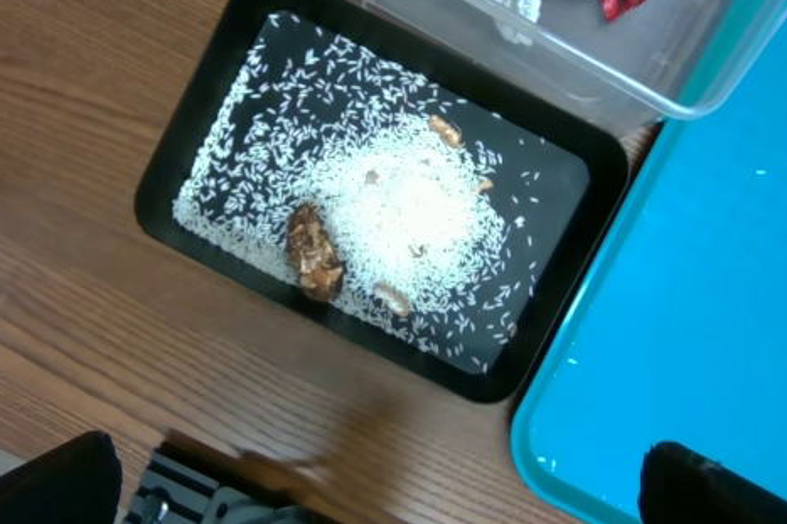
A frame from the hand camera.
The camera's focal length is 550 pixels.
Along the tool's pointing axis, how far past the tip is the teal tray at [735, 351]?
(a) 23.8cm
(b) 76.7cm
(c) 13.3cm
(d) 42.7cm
a

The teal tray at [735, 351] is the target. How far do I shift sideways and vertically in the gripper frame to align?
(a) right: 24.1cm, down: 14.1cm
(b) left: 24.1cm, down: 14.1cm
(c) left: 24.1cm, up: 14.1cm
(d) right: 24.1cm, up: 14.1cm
a

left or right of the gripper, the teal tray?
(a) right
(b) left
a

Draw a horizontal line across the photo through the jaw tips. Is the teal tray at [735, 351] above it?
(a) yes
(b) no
a

